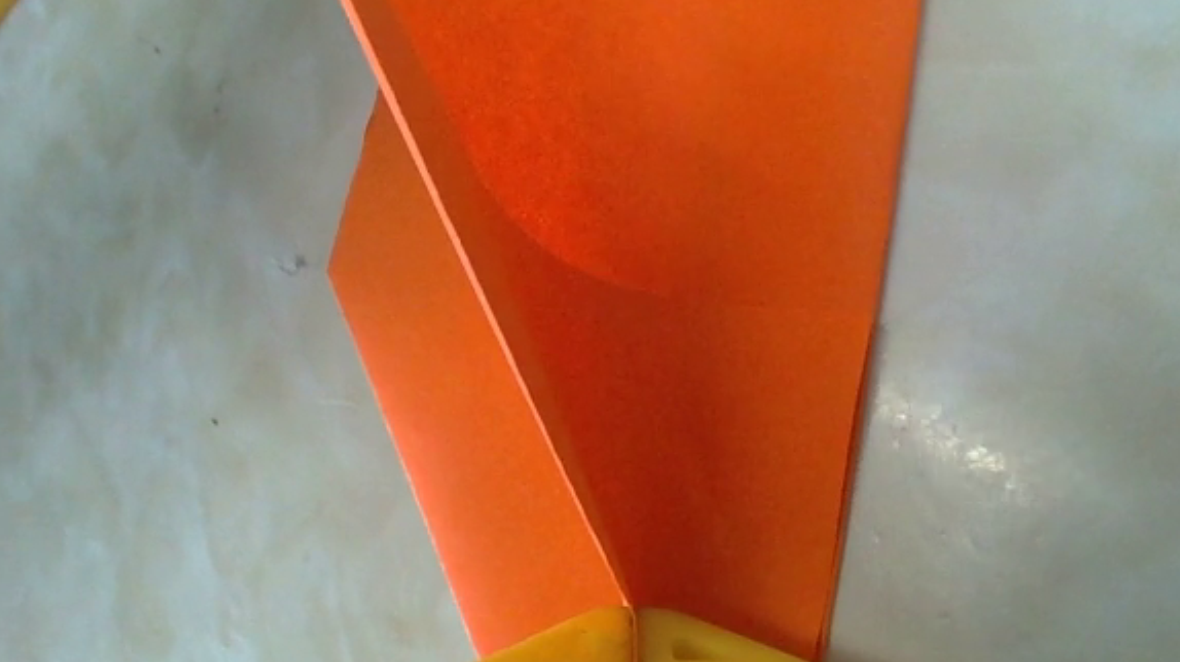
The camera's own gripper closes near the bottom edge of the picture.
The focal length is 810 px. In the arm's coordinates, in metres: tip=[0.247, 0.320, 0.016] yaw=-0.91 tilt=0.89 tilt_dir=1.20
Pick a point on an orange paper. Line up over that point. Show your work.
Orange paper: at (640, 50)
Going straight down, the gripper lands at: (655, 647)
Gap right in the image ~ 0.005 m
Gap up in the image ~ 0.078 m
Image right, in the arm's axes = (cos(yaw), sin(yaw)) = (cos(-0.91), sin(-0.91)) = (0.614, -0.790)
Image up, in the arm's axes = (-sin(yaw), cos(yaw)) = (0.790, 0.614)
Move = gap right * image right + gap up * image up = 0.005 * (0.614, -0.790) + 0.078 * (0.790, 0.614) = (0.065, 0.044) m
Target = tip + move = (0.247, 0.320) + (0.065, 0.044) = (0.312, 0.364) m
Distance to move = sqrt(0.065**2 + 0.044**2) = 0.078 m
Lined up before moving (within 0.02 m)? 0.078 >= 0.02, so no
